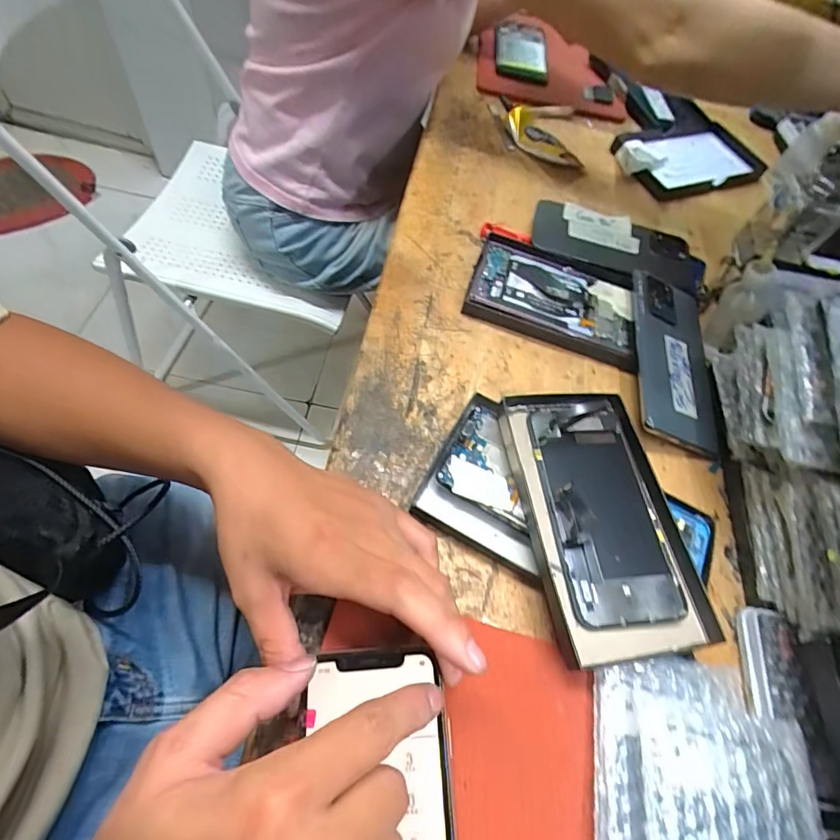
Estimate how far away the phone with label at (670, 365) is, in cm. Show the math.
Opposite edges: (657, 279), (682, 448)
True span across the line of sight ≈ 14.1 cm
Apparent span = √((682 - 657)² + (448 - 279)²) = 171 px
Focal length ≈ 470 px
Depth = focal length · true span / apparent span = 470 · 14.1 / 171 = 38.8 cm
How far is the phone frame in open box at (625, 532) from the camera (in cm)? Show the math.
Opposite edges: (571, 394), (641, 659)
True span across the line of sight ≈ 17.4 cm
Apparent span = √((641 - 571)² + (659 - 394)²) = 274 px
Depth = focal length · true span / apparent span = 470 · 17.4 / 274 = 29.8 cm
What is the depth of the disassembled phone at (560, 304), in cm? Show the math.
Opposite edges: (470, 278), (634, 336)
True span across the line of sight ≈ 15.2 cm
Apparent span = √((634 - 470)² + (336 - 278)²) = 174 px
Depth = focal length · true span / apparent span = 470 · 15.2 / 174 = 41.1 cm
